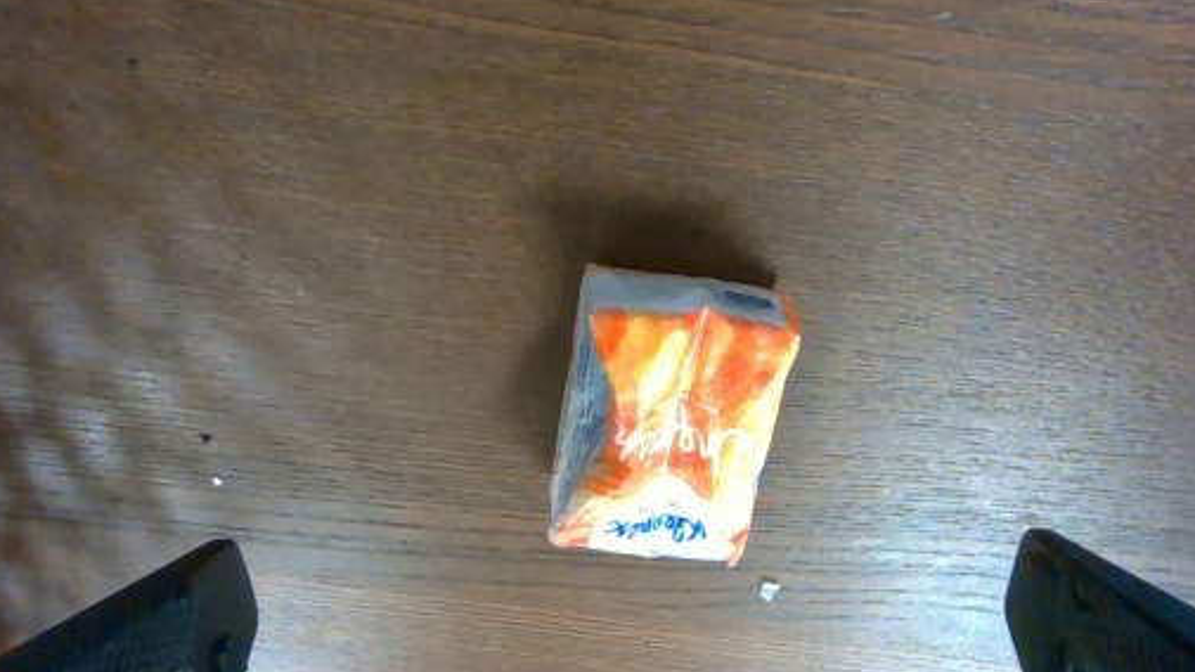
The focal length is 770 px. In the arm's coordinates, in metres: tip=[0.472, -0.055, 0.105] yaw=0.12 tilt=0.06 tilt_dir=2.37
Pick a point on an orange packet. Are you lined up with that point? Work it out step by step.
Orange packet: at (685, 351)
Where the gripper would land: (647, 303)
Offset right in the image ≈ 0.009 m
Offset up in the image ≈ -0.010 m
Image right, in the arm's axes = (cos(yaw), sin(yaw)) = (cos(0.12), sin(0.12)) = (0.993, 0.120)
Image up, in the arm's axes = (-sin(yaw), cos(yaw)) = (-0.120, 0.993)
Move = offset right × image right + offset up × image up = 0.009 × (0.993, 0.120) + (-0.010) × (-0.120, 0.993) = (0.010, -0.009) m
Target = tip + move = (0.472, -0.055) + (0.010, -0.009) = (0.482, -0.064) m
Length of the move = √(0.010² + (-0.009)²) = 0.013 m
Lined up (within 0.02 m)? 0.013 < 0.02, so yes
